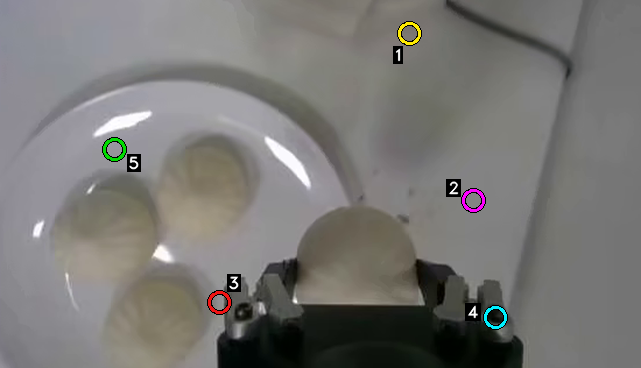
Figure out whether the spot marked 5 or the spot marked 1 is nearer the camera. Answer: The spot marked 5
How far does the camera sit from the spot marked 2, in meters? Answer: 0.451 m
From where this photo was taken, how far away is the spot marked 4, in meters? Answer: 0.146 m
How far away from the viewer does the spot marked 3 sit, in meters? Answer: 0.399 m
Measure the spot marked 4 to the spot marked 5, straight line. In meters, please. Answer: 0.351 m
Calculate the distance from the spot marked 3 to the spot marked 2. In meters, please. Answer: 0.310 m
